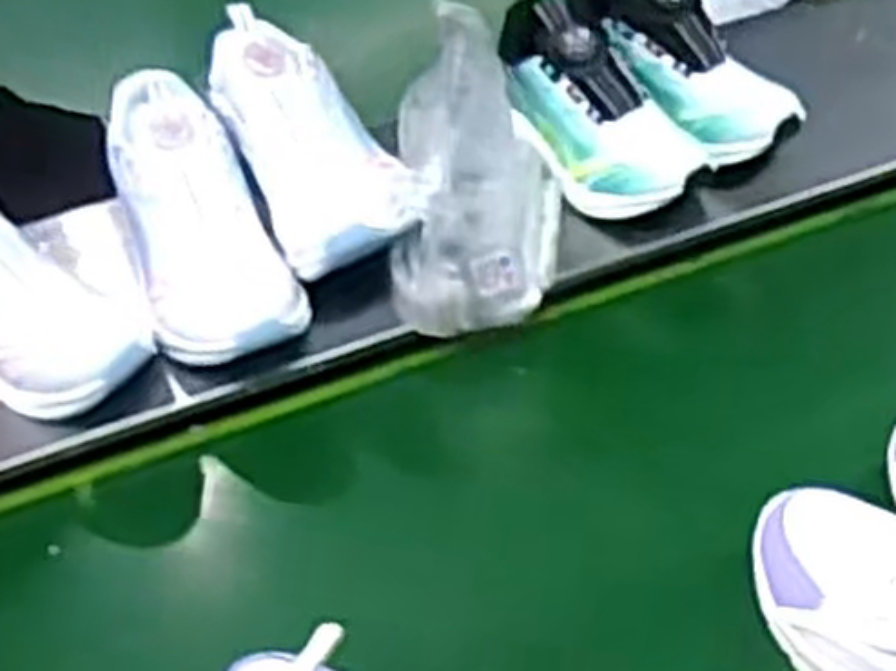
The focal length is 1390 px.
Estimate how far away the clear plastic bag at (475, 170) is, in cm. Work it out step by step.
Edges: (471, 7), (453, 338)
Physical size ≈ 23.2 cm
Size in pixels = √((471 - 453)² + (338 - 7)²) = 331 px
Depth = focal length · physical size / size in pixels = 1390 · 23.2 / 331 = 97.4 cm
